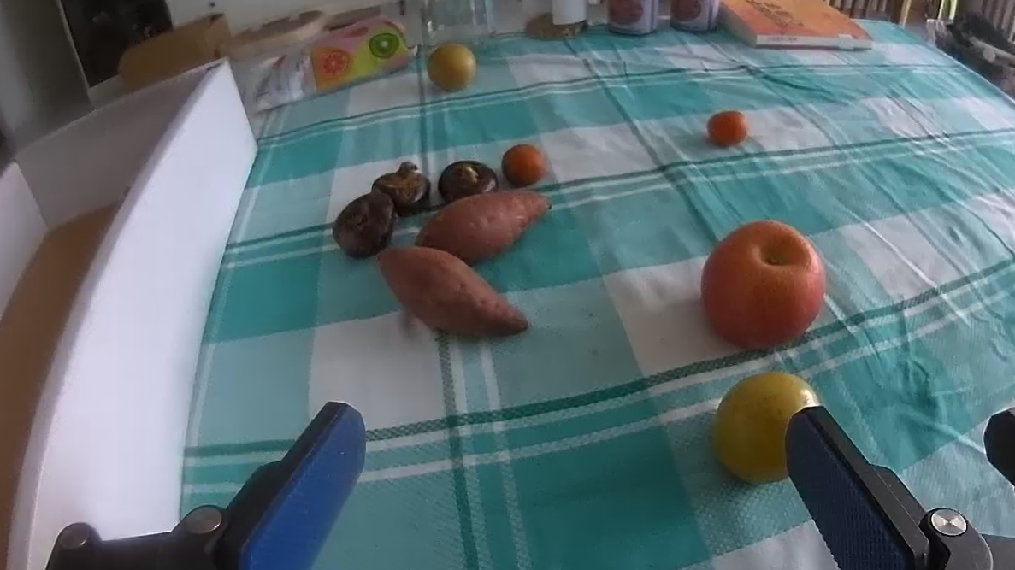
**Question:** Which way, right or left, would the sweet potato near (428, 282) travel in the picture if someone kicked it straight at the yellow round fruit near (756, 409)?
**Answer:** Right

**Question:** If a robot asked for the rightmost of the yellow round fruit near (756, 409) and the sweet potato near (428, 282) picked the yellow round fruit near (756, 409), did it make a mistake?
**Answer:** No

